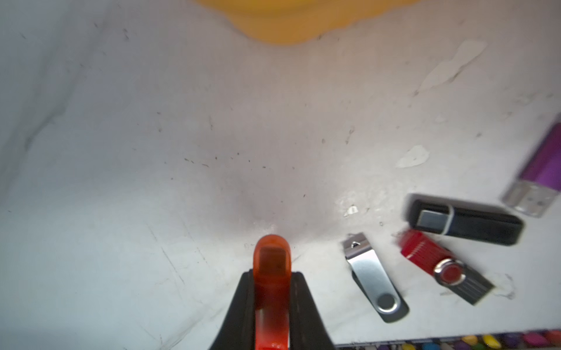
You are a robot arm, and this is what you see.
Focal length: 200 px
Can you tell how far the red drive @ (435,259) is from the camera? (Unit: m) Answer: Approximately 0.118 m
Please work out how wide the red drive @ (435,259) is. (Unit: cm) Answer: Approximately 1.7 cm
